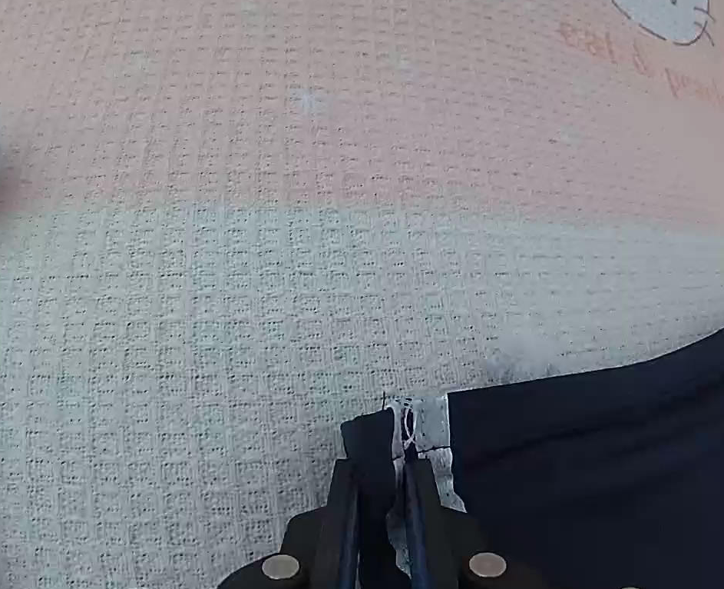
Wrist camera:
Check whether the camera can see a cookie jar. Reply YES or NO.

NO

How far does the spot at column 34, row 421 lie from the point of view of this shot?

10.2 cm

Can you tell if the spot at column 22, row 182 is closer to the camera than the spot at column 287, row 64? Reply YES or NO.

YES

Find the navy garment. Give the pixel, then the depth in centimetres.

column 619, row 497, 13.4 cm

